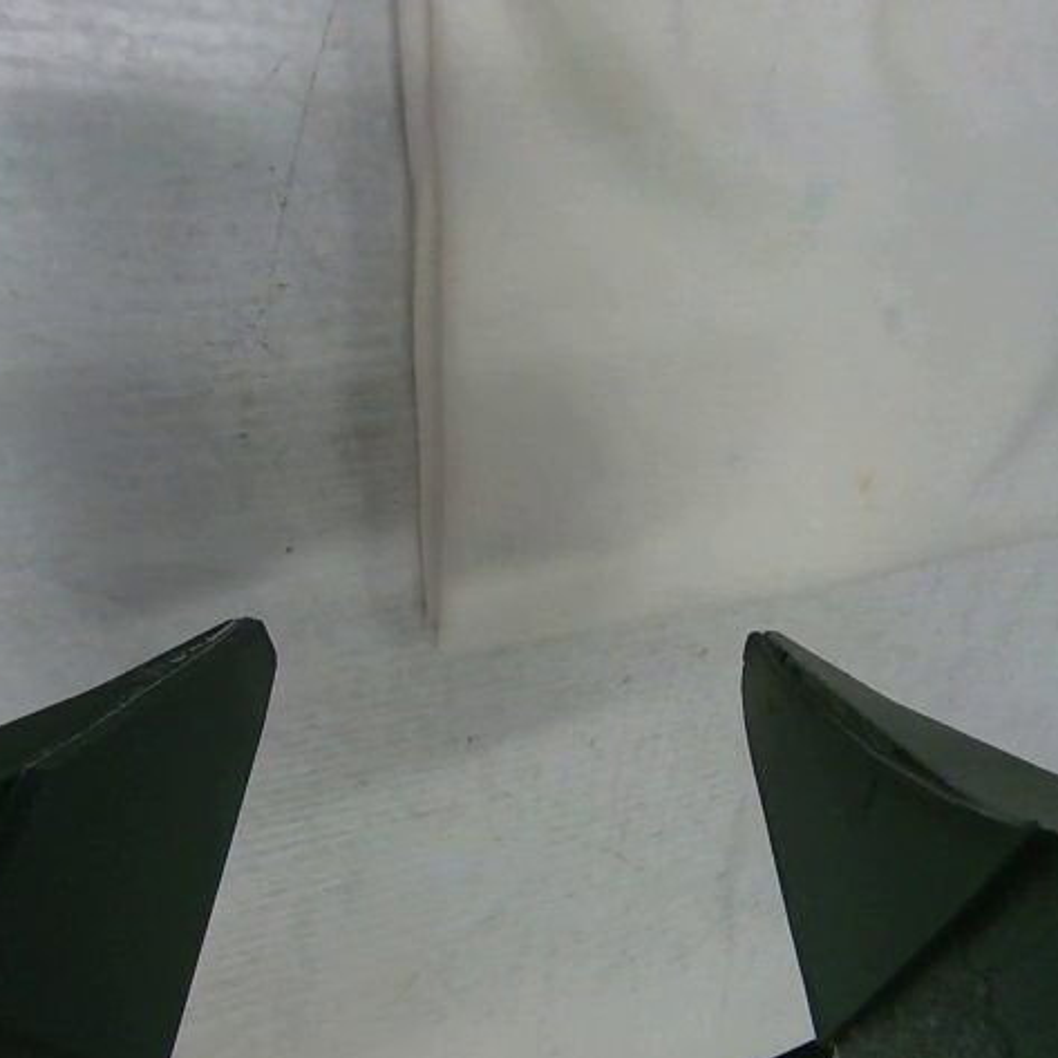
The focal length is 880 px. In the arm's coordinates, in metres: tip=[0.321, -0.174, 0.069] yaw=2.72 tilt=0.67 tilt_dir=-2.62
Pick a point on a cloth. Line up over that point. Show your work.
Cloth: pixel (801, 296)
Where the gripper would land: (408, 542)
Error right in the picture ≈ 0.101 m
Error up in the picture ≈ 0.051 m
Picture right, in the arm's axes = (cos(yaw), sin(yaw)) = (cos(2.72), sin(2.72)) = (-0.912, 0.409)
Picture up, in the arm's axes = (-sin(yaw), cos(yaw)) = (-0.409, -0.912)
Move = error right · picture right + error up · picture up = 0.101 · (-0.912, 0.409) + 0.051 · (-0.409, -0.912) = (-0.113, -0.005) m
Target = tip + move = (0.321, -0.174) + (-0.113, -0.005) = (0.208, -0.179) m
Length of the move = √((-0.113)² + (-0.005)²) = 0.113 m
Lined up to begin with (within 0.02 m)? 0.113 ≥ 0.02, so no
